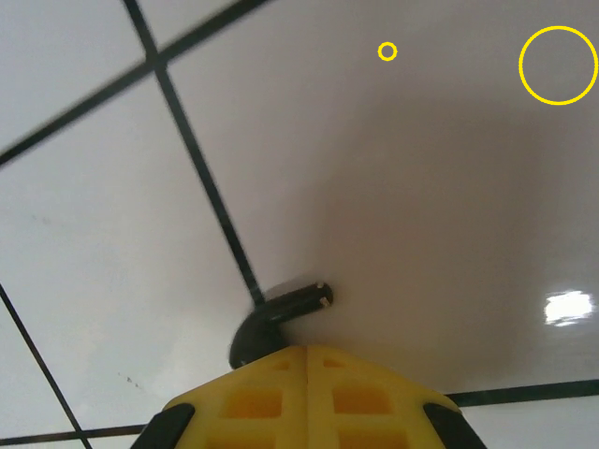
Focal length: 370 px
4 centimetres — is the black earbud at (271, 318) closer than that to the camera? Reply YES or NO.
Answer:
NO
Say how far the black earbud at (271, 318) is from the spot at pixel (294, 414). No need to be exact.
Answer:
4 centimetres
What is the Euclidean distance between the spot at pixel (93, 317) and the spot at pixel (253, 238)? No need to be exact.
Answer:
7 centimetres
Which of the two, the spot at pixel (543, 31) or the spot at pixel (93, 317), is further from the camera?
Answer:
the spot at pixel (93, 317)
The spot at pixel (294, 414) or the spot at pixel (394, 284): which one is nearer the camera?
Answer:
the spot at pixel (294, 414)
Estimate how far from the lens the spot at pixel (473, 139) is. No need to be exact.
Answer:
7 centimetres
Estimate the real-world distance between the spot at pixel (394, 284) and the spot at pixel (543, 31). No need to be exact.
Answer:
5 centimetres
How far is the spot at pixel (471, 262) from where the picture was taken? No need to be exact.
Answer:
8 centimetres
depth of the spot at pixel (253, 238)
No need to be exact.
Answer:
9 centimetres
